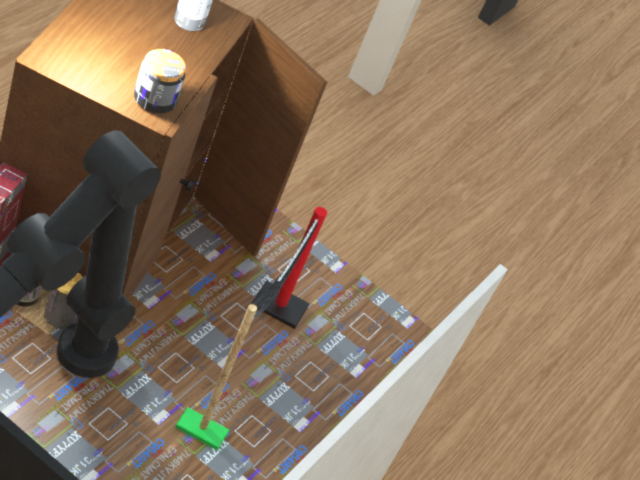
additional distance the surface at <288, 195> beyond the jar at <160, 81> = 1.70 m
the surface at <149, 139> range from camera = 2.65 m
farther from viewpoint the surface at <0, 106> vs the surface at <86, 331> = The surface at <0, 106>
estimated depth of the surface at <233, 233> = 3.27 m
depth at the surface at <94, 224> = 2.49 m
spatial distance the jar at <160, 81> to the surface at <0, 106> = 1.72 m
